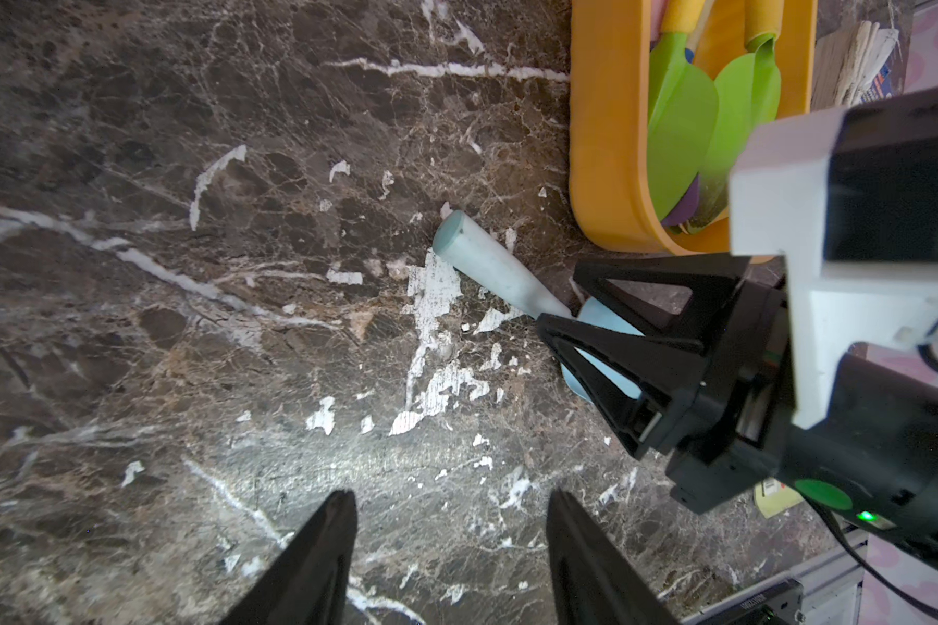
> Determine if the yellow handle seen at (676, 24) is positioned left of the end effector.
No
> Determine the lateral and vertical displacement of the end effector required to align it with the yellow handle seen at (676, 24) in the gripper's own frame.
Right: 12.4cm; up: 13.3cm
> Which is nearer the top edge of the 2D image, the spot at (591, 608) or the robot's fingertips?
The robot's fingertips
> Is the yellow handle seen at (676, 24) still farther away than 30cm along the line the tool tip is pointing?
No
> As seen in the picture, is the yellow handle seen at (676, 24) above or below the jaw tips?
Above
